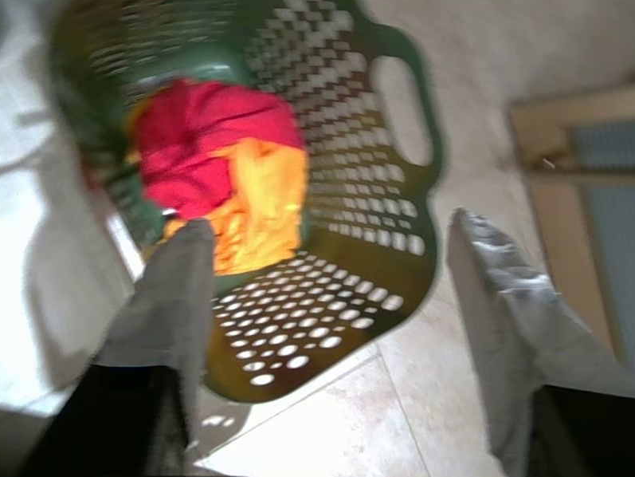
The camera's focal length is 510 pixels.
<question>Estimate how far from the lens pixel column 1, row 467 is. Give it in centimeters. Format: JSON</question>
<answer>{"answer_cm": 64.0}</answer>
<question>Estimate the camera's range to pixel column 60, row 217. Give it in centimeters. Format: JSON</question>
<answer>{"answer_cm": 65.5}</answer>
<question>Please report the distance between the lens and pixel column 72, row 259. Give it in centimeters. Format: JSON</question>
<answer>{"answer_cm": 66.5}</answer>
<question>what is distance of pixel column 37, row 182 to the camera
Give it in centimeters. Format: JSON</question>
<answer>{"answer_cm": 64.2}</answer>
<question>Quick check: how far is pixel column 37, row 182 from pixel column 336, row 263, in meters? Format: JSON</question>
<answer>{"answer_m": 0.406}</answer>
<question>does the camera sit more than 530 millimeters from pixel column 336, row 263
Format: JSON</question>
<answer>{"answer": true}</answer>
